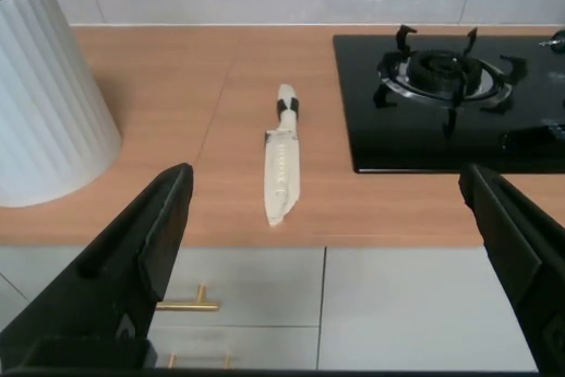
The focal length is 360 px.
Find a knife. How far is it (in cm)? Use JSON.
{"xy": [281, 172], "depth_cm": 41.6}
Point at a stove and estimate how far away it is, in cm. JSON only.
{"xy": [479, 138], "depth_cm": 49.0}
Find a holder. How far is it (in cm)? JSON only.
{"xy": [26, 94], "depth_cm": 33.3}
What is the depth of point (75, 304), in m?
0.068
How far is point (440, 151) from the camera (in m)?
0.467
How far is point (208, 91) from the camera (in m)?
0.562
